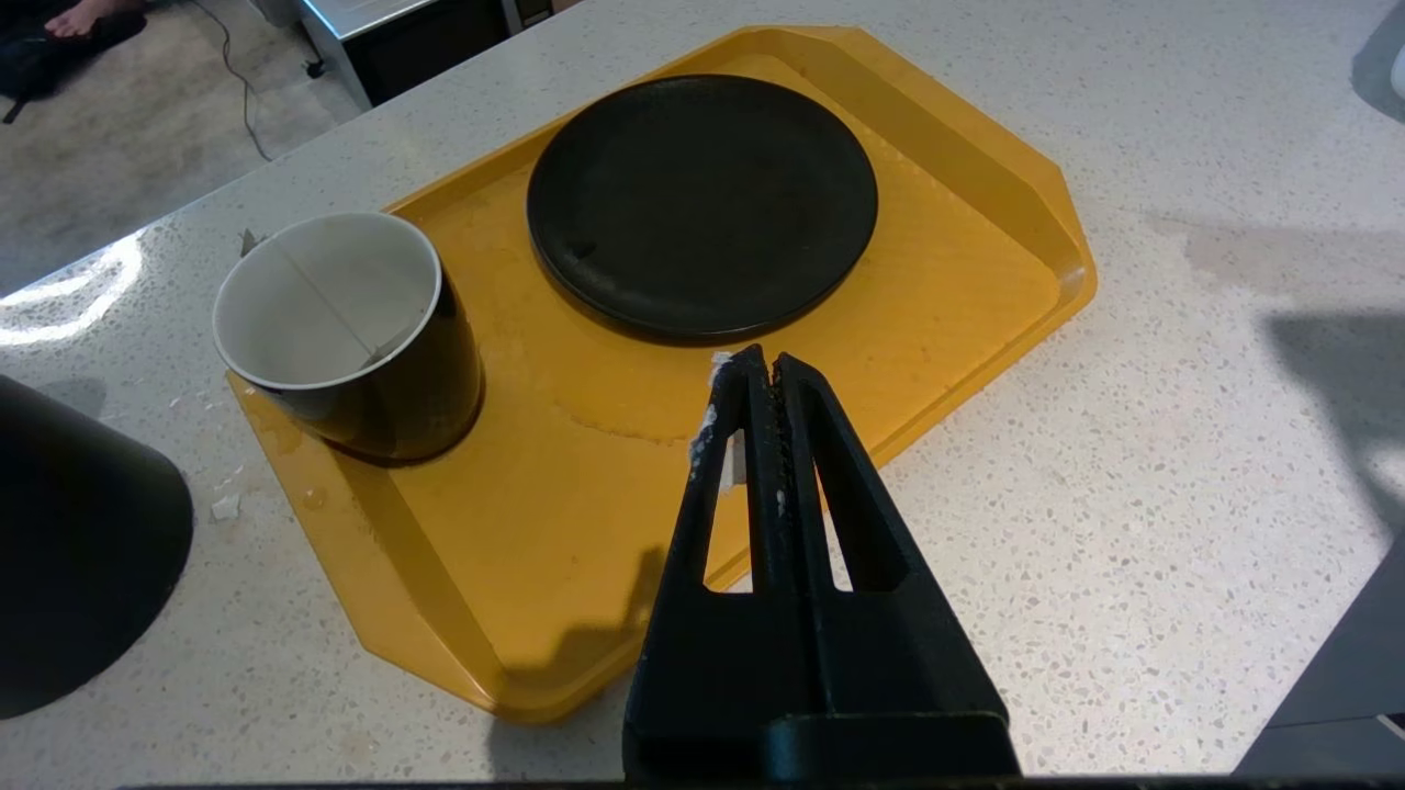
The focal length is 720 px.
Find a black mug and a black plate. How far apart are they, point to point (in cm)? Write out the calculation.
Black mug: at (344, 333), depth ≈ 33.7 cm
Black plate: at (705, 190), depth ≈ 42.4 cm
Offset in the image plane ≈ 19.5 cm
Depth offset = 42.4 − 33.7 = 8.7 cm
Straight-line distance = √(offset in the image plane² + depth offset²) = √(19.5² + 8.7²) = 21.4 cm
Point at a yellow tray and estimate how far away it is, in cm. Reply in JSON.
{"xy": [490, 546], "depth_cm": 33.2}
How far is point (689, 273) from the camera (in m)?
0.394
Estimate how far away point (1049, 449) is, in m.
0.354
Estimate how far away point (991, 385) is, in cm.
37.3
